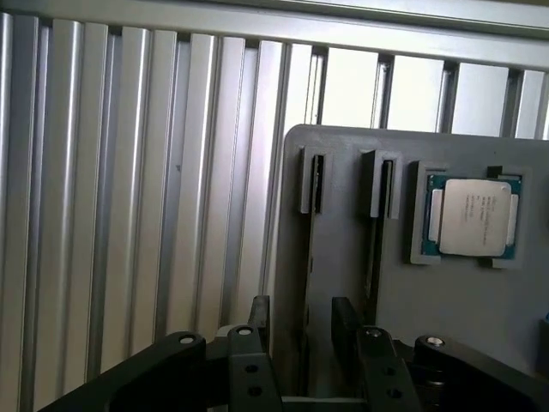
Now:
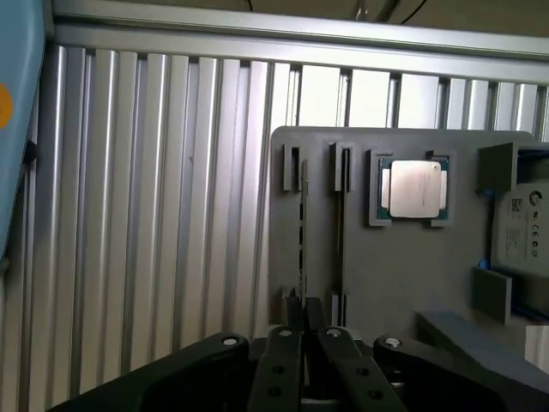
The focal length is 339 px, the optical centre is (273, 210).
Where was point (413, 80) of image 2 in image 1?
[475, 71]
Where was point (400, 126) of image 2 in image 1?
[454, 131]
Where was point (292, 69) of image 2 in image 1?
[313, 53]
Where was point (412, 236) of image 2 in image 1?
[464, 277]
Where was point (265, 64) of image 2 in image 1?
[279, 45]
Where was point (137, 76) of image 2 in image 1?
[110, 53]
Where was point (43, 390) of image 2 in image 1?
out of view
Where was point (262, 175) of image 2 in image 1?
[271, 189]
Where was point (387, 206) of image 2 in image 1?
[436, 238]
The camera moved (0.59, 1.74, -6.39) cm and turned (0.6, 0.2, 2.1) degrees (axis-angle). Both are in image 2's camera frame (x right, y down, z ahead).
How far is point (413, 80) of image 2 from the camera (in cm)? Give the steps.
Same point in image 1: (475, 71)
Lens distortion: small
Corrected for the turn = (475, 71) rotated by (-0.6, -0.2, -2.1) degrees = (467, 68)
Disparity in x = 467 - 413 = 54 px
Pixels from centre = 467 - 273 = 194 px
Depth = (focal length * move right - pixels from centre * move ahead) / disparity = (339 * 0.59 - 194 * (-6.39)) / 54 = (200.01 - (-1239.66)) / 54 = 1439.67 / 54 = 26.7 cm
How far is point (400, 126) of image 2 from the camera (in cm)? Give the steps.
Same point in image 1: (454, 131)
Lens distortion: small
Corrected for the turn = (454, 131) rotated by (-0.6, -0.2, -2.1) degrees = (449, 128)
Disparity in x = 449 - 400 = 49 px
Pixels from centre = 449 - 273 = 176 px
Depth = (focal length * move right - pixels from centre * move ahead) / disparity = (339 * 0.59 - 176 * (-6.39)) / 49 = (200.01 - (-1124.64)) / 49 = 1324.65 / 49 = 27.0 cm
